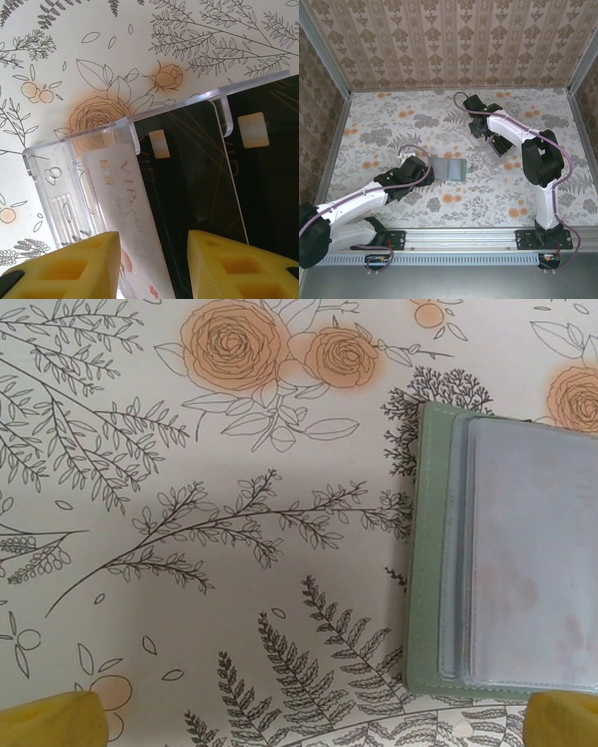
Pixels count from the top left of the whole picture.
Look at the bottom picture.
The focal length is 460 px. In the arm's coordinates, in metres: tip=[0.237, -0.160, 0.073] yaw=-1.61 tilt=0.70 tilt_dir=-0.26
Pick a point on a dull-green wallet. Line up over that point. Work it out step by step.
Dull-green wallet: pixel (428, 553)
Spot straight below the gripper: (298, 685)
Offset right in the picture: about 0.045 m
Offset up in the picture: about 0.044 m
Picture right, in the arm's axes = (cos(yaw), sin(yaw)) = (cos(-1.61), sin(-1.61)) = (-0.039, -0.999)
Picture up, in the arm's axes = (-sin(yaw), cos(yaw)) = (0.999, -0.039)
Move = offset right * picture right + offset up * picture up = 0.045 * (-0.039, -0.999) + 0.044 * (0.999, -0.039) = (0.042, -0.047) m
New position = tip + move = (0.237, -0.160) + (0.042, -0.047) = (0.279, -0.207) m
Length of the move = sqrt(0.042^2 + (-0.047)^2) = 0.063 m
Lined up before moving (within 0.02 m)? 0.063 >= 0.02, so no
